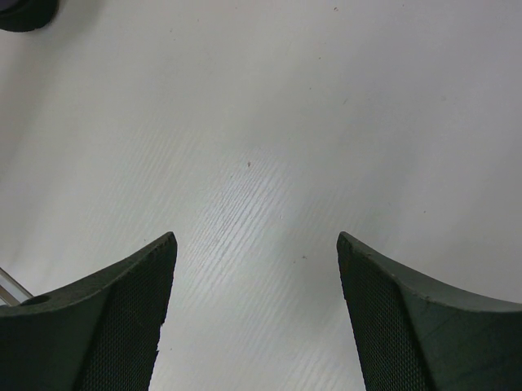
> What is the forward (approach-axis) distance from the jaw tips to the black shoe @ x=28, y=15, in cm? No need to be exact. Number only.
24
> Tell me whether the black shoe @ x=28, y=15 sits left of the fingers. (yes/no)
Yes
